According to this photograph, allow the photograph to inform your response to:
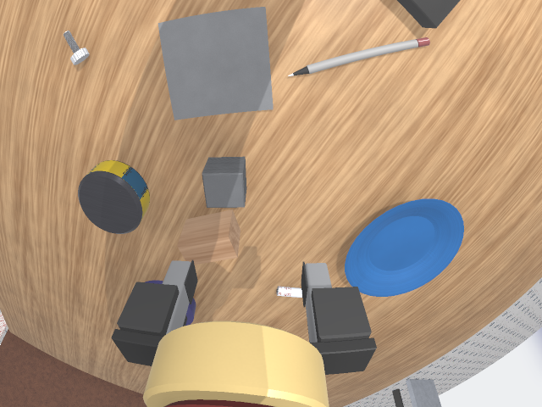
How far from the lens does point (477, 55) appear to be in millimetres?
218

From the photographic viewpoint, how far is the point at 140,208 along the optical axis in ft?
0.923

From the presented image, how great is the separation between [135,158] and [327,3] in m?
0.249

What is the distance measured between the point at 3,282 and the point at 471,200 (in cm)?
93.7

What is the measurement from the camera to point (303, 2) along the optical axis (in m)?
0.203

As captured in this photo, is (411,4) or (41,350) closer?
(411,4)

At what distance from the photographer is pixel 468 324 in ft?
1.746

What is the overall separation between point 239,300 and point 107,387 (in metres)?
0.750

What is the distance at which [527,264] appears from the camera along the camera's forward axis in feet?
1.387

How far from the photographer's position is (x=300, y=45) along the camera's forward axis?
0.225 m

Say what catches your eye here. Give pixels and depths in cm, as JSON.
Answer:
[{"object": "plate", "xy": [405, 248], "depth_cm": 36.2}, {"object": "battery", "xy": [289, 292], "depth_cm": 39.2}, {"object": "block", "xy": [224, 182], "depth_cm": 26.0}, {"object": "tile", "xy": [218, 63], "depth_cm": 22.9}, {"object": "bolt", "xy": [78, 52], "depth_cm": 19.9}, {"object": "can", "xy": [114, 197], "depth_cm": 27.0}]

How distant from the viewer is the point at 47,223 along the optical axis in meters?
0.333

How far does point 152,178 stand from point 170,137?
56 mm

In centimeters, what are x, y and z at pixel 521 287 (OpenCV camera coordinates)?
(61.1, 20.6, 47.2)

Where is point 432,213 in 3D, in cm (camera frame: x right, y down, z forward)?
(20.8, 1.3, 32.2)

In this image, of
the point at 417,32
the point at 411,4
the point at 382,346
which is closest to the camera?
the point at 411,4

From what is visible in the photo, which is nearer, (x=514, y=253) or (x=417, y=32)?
(x=417, y=32)

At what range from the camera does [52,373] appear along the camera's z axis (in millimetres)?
612
